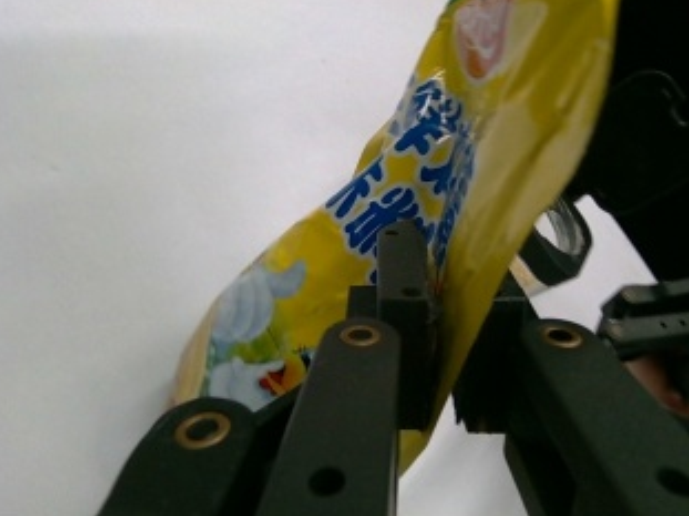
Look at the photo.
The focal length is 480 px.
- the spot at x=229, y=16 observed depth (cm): 31.2
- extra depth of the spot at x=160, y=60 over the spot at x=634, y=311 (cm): 4.7
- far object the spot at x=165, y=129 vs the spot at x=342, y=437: spot at x=165, y=129
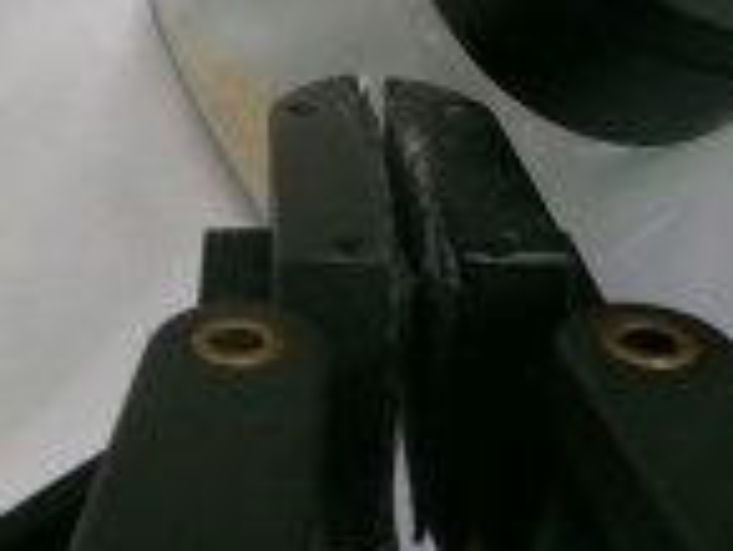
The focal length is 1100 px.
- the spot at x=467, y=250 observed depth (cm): 7.9
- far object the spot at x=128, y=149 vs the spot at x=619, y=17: spot at x=128, y=149
